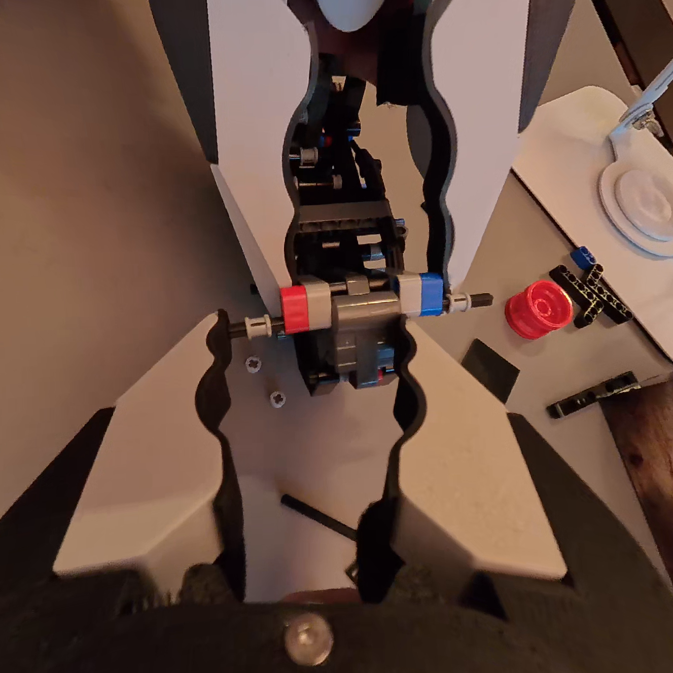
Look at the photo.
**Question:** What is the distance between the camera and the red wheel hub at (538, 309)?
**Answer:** around 25.3 centimeters

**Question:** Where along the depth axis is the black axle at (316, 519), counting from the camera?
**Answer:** around 17.7 centimeters

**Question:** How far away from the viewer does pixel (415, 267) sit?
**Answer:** around 25.4 centimeters

